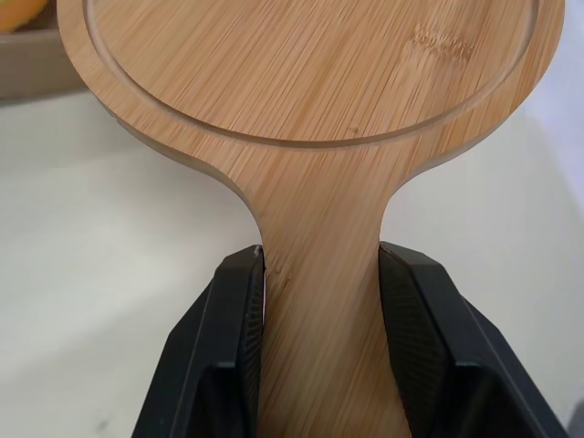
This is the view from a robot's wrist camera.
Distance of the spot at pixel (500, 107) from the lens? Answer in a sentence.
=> The depth is 4.5 inches.
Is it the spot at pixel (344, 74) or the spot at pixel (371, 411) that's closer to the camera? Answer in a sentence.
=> It's the spot at pixel (371, 411).
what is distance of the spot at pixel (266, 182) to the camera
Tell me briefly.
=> 4.0 inches.
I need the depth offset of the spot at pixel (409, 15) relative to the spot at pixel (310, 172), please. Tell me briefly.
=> Something like 0.8 inches.
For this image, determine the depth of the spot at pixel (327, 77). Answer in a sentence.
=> That's 4.5 inches.
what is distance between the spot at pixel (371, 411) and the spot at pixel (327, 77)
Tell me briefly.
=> roughly 3.8 inches
